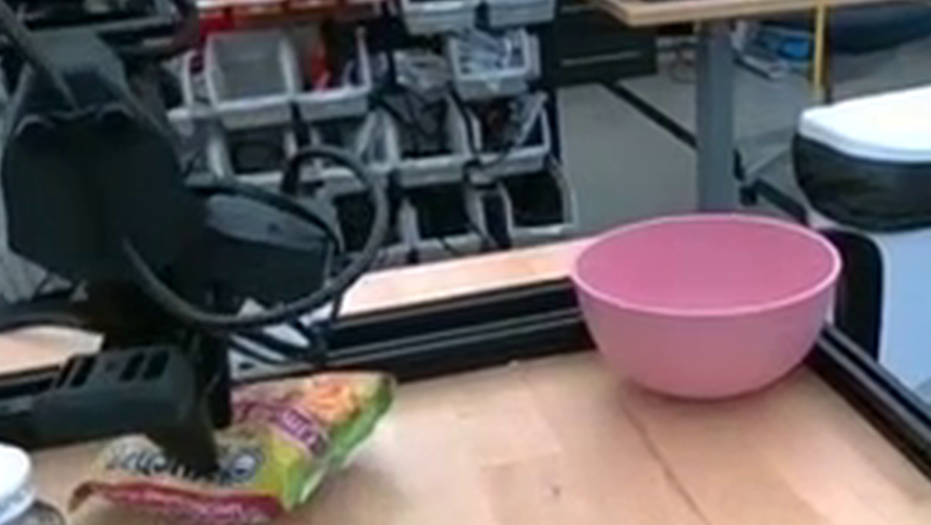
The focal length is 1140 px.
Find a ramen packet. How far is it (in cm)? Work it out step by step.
Pixel: (302, 418)
Edge pixels: (126, 509), (391, 399)
Apparent size = sqrt((391 - 126)^2 + (509 - 399)^2) = 287 px
Actual size ≈ 14.1 cm
Distance from the camera = focal length * actual size / apparent size = 1140 * 14.1 / 287 = 56.0 cm
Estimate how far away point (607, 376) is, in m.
0.68
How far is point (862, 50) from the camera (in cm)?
321.2
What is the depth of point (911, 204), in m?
1.85
